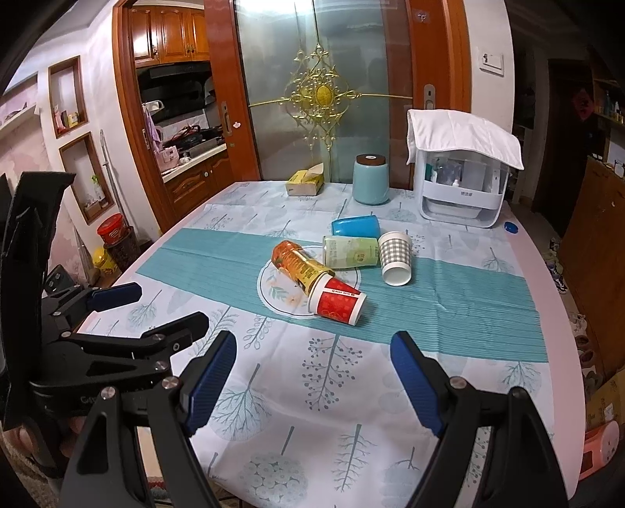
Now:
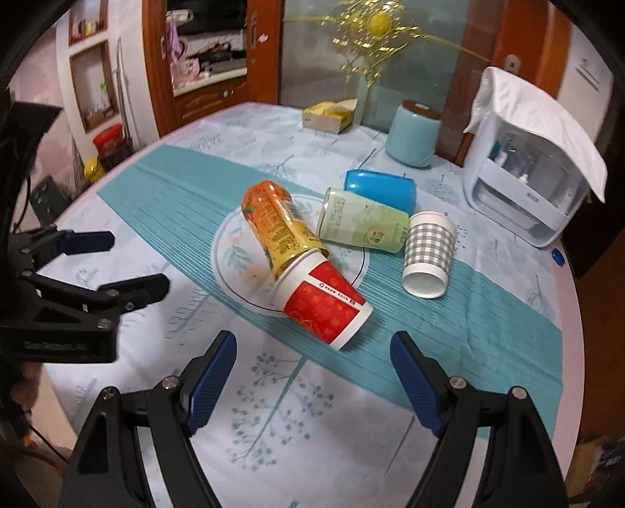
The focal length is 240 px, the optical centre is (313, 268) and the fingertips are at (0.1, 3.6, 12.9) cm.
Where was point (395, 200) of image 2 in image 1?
[366, 232]
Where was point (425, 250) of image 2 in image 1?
[390, 255]
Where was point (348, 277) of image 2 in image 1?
[348, 284]
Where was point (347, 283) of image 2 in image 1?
[347, 286]
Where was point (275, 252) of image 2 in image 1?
[305, 278]
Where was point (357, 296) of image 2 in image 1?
[355, 290]
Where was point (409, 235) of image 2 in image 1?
[379, 251]
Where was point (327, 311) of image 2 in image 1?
[340, 304]
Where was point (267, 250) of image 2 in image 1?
[298, 280]
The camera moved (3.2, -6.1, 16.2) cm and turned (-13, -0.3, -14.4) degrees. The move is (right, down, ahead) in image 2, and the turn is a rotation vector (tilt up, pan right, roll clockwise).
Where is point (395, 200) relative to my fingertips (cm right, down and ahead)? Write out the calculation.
Same point in image 1: (366, 232)
Lens distortion: too large to triangulate
Depth ≈ 30.6 cm
Right of the camera ≈ 11.2 cm
Down from the camera ≈ -9.4 cm
Offset = (right, down, depth) - fingertips = (11.2, -9.4, 30.6) - (0.1, 3.6, 12.9) = (11.1, -13.0, 17.7) cm
Between the fingers? no
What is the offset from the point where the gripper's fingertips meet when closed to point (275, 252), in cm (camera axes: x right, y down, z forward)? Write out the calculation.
Same point in image 1: (305, 278)
Lens distortion: small
With the camera's turn undone = (305, 278) rotated by (13, 0.3, 14.4) degrees = (311, 221)
Shift in x = 311 - 275 = 36 px
Pixels from centre = 311 - 313 = -2 px
Depth = (focal length · move right - pixels from centre · move ahead) / shift = (240 · 3.2 - (-2) · 16.2) / 36 = (768 - (-32.4)) / 36 = 800.4 / 36 = 22.2 cm
Right of the camera = (x - centre x) · depth / focal length = (275 - 313) · 22.2 / 240 = -3.5 cm
Down from the camera = (y - centre y) · depth / focal length = (252 - 268) · 22.2 / 240 = -1.5 cm
Offset = (right, down, depth) - fingertips = (-3.5, -1.5, 22.2) - (0.1, 3.6, 12.9) = (-3.6, -5.1, 9.3) cm
Between the fingers? no
